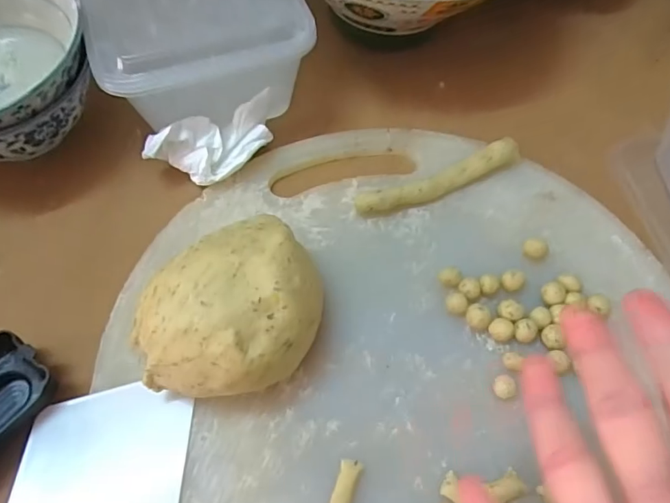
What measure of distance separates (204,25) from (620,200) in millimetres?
318

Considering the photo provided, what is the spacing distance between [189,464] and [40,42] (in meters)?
0.325

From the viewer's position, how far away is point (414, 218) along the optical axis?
0.330 metres

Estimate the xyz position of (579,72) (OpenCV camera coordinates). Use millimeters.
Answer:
(213, -155, 417)

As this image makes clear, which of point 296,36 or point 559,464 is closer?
point 559,464

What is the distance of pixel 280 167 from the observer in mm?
354

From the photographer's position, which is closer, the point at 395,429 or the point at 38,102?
the point at 395,429

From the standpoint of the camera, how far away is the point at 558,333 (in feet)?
0.902

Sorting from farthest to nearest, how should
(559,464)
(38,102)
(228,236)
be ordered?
1. (38,102)
2. (228,236)
3. (559,464)

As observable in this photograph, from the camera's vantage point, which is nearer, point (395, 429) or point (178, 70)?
point (395, 429)

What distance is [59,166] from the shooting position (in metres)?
0.358

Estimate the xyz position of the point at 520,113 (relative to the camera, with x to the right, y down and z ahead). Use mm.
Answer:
(153, -114, 397)

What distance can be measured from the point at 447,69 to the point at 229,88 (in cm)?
19.5

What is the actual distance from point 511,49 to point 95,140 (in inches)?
14.21

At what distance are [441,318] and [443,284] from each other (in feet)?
0.068

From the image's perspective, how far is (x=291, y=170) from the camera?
353mm

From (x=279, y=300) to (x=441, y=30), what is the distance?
33.3 cm

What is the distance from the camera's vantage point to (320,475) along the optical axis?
0.248m

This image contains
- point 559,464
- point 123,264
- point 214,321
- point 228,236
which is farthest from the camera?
point 123,264

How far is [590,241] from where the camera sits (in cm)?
32.1

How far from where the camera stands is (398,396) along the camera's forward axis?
26.9 centimetres

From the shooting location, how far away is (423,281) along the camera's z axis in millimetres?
305

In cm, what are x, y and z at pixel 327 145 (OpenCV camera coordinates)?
(-0.5, -8.0, 36.4)
